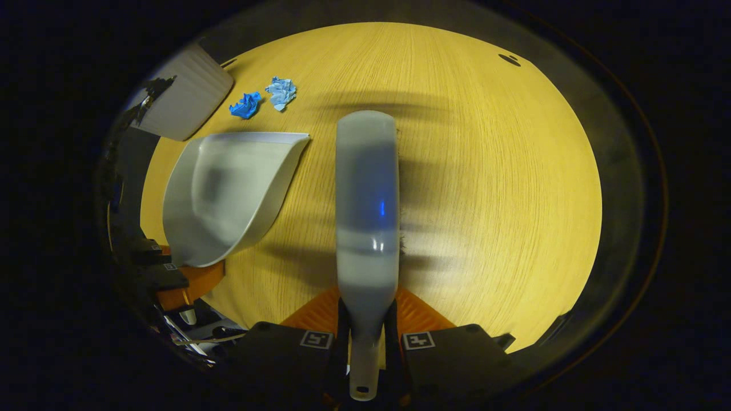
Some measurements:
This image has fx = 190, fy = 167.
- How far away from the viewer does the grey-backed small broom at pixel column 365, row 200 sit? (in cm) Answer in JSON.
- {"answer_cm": 9.8}
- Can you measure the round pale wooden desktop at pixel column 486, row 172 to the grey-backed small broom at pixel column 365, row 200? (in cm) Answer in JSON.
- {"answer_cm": 11.3}
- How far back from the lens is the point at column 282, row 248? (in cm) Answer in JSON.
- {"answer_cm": 15.2}
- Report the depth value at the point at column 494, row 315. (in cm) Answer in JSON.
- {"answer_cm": 11.9}
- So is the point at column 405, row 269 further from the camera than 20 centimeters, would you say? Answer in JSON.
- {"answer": false}
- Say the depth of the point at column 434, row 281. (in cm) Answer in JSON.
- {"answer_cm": 13.2}
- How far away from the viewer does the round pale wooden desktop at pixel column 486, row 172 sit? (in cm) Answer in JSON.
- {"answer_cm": 13.0}
